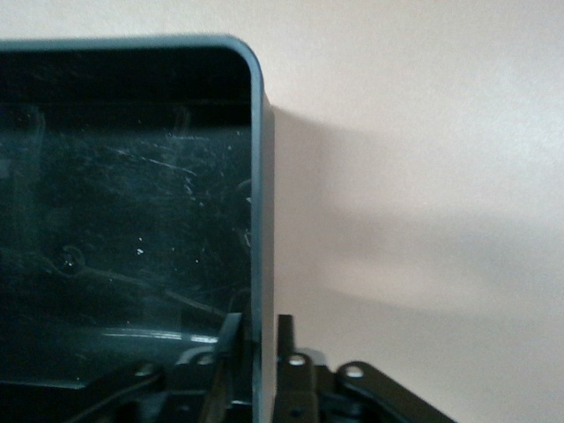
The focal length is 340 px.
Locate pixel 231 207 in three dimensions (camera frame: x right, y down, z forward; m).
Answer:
(-0.032, -0.003, 0.210)

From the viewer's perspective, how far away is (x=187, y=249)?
0.217 meters

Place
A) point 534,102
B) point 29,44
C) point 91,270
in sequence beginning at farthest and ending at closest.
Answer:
point 91,270, point 534,102, point 29,44

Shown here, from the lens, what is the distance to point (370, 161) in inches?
8.05

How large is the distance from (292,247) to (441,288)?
0.098 meters

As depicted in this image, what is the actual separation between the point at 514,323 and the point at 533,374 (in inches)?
1.50

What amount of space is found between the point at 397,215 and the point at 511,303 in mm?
92

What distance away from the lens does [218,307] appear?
22.0cm

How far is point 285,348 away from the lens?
128 millimetres

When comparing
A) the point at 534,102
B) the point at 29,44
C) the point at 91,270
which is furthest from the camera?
the point at 91,270

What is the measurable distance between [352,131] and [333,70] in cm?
3.7

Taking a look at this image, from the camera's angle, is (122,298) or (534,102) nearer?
(534,102)

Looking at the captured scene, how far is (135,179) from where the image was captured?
21.3 cm

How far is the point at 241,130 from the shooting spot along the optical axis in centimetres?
20.2

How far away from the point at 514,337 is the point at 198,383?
0.684 ft

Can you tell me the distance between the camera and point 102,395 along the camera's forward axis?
9.9 cm

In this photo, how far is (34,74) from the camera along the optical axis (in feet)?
0.501

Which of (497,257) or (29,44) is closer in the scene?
(29,44)

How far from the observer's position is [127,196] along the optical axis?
215 millimetres

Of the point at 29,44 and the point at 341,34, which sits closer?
the point at 29,44

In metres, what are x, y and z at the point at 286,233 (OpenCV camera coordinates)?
(0.002, 0.013, 0.219)

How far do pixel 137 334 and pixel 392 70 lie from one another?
23.2 centimetres

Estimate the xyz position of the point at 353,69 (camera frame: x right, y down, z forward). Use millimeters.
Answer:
(40, -83, 196)
